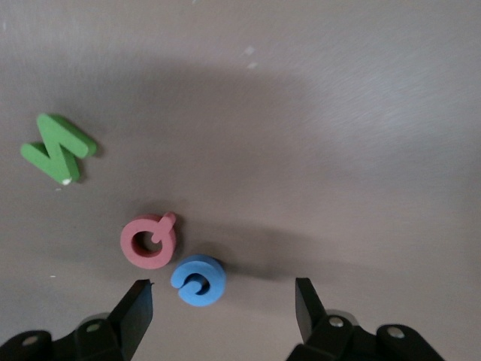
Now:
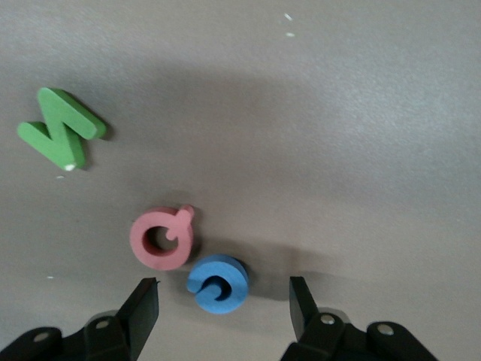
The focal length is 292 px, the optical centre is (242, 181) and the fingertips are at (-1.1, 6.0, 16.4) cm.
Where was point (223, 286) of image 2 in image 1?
[202, 282]
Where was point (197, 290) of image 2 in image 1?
[180, 286]
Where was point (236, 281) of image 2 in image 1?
[214, 278]
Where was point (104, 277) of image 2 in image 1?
[100, 275]
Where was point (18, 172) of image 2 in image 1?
[22, 186]
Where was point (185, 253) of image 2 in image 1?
[168, 253]
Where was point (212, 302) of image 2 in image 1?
[193, 296]
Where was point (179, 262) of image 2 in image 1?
[164, 261]
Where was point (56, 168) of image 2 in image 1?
[55, 182]
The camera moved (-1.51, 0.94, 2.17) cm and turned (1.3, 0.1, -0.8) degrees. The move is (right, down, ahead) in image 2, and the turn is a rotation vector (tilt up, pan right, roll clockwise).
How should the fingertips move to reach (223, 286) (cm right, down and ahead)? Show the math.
In image 1: (202, 282)
Lens distortion: small
With the camera's turn undone = (202, 282) rotated by (-1.3, -0.1, 0.8) degrees = (200, 289)
Shift in x = 200 - 223 = -23 px
Pixels from centre = 200 - 242 = -42 px
Depth = (focal length * move right - pixels from centre * move ahead) / shift = (292 * (-1.51) - (-42) * 2.17) / (-23) = (-440.92 - (-91.14)) / (-23) = -349.78 / (-23) = 15.2 cm
Right of the camera = (x - centre x) * depth / focal length = (223 - 242) * 15.2 / 292 = -1.0 cm
Down from the camera = (y - centre y) * depth / focal length = (286 - 181) * 15.2 / 292 = 5.5 cm
Offset = (right, down, depth) - fingertips = (-1.0, 5.5, 15.2) - (-1.1, 6.0, 16.4) = (0.1, -0.5, -1.2) cm
Would the fingertips close on that exact spot? yes
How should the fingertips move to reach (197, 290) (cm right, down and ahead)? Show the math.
In image 1: (180, 286)
Lens distortion: small
With the camera's turn undone = (180, 286) rotated by (-1.3, -0.1, 0.8) degrees = (177, 293)
Shift in x = 177 - 197 = -20 px
Pixels from centre = 177 - 242 = -65 px
Depth = (focal length * move right - pixels from centre * move ahead) / shift = (292 * (-1.51) - (-65) * 2.17) / (-20) = (-440.92 - (-141.05)) / (-20) = -299.87 / (-20) = 15.0 cm
Right of the camera = (x - centre x) * depth / focal length = (197 - 242) * 15.0 / 292 = -2.3 cm
Down from the camera = (y - centre y) * depth / focal length = (290 - 181) * 15.0 / 292 = 5.6 cm
Offset = (right, down, depth) - fingertips = (-2.3, 5.6, 15.0) - (-1.1, 6.0, 16.4) = (-1.2, -0.4, -1.4) cm
Would the fingertips close on that exact spot? yes
